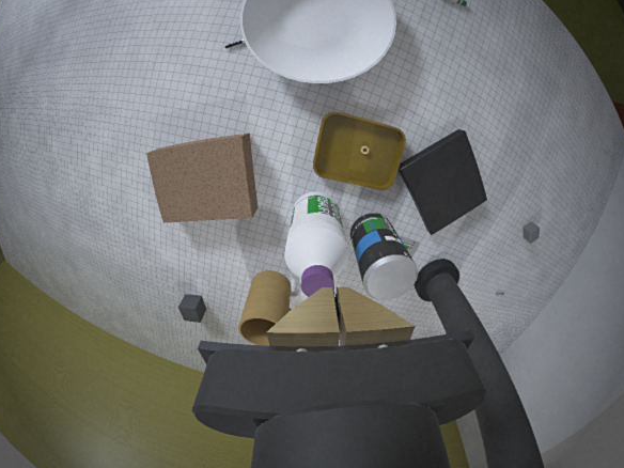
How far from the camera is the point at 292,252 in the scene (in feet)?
0.799

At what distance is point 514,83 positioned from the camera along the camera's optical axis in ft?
0.798

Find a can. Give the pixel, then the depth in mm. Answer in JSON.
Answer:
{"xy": [381, 258], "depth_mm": 254}

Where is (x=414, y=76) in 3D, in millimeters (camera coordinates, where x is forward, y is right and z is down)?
(260, 136, -210)

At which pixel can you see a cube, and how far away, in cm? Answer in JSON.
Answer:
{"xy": [192, 308], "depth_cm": 40.5}

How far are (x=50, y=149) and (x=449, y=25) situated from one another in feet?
2.454

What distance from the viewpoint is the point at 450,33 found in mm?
222

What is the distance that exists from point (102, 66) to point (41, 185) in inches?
13.55

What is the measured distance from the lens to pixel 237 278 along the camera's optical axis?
0.415 meters

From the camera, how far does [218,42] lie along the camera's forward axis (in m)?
0.237

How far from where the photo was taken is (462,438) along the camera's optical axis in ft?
1.828

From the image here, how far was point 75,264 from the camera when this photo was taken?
0.414 meters

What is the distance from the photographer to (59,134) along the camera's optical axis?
0.267 meters

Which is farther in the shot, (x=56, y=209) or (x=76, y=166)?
(x=56, y=209)

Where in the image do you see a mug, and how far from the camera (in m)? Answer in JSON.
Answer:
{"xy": [265, 306], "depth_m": 0.332}

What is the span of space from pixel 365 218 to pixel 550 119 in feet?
1.364

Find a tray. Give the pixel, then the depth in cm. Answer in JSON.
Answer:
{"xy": [347, 155], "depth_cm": 31.3}

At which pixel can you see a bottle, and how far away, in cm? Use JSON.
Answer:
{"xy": [316, 242], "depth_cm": 23.4}

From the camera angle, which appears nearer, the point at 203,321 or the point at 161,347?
the point at 203,321

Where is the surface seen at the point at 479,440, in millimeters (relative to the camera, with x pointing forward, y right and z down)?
(486, 583, 714)

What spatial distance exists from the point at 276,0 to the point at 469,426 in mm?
1221

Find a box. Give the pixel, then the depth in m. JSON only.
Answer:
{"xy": [204, 180], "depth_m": 0.292}

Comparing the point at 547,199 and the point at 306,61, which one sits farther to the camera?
the point at 547,199
